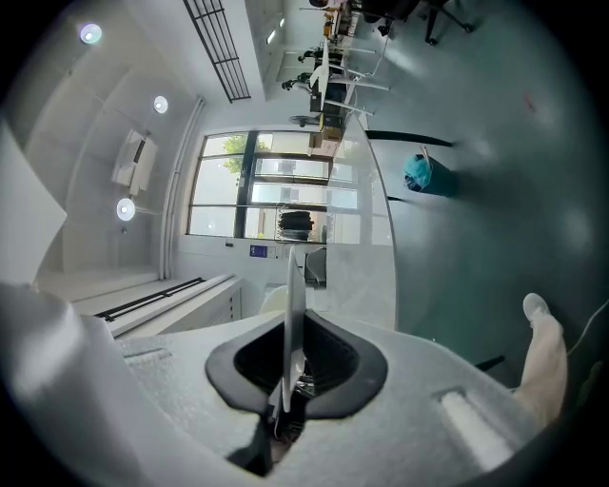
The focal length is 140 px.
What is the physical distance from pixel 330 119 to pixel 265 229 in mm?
3556

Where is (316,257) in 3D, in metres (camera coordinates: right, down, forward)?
(0.207, 0.217, 2.028)

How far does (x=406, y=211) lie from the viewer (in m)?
1.16

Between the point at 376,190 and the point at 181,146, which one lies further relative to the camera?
the point at 181,146

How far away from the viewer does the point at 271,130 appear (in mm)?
3931

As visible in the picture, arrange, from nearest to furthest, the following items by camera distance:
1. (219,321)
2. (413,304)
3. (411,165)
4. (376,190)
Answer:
(376,190), (411,165), (413,304), (219,321)

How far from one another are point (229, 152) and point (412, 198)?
5098 mm

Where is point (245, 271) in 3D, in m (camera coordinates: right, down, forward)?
(-1.545, 0.804, 3.738)

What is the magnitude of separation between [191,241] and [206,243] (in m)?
0.53

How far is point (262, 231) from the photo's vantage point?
404.9 cm

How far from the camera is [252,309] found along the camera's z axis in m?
3.77

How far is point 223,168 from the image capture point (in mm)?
3994

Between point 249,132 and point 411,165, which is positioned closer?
point 411,165

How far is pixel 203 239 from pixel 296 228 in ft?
9.06

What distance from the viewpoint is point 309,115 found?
3.57m

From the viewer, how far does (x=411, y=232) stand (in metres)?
1.10

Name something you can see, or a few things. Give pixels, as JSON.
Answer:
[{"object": "plate", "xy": [293, 277]}]

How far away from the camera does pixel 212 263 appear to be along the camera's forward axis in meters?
3.73
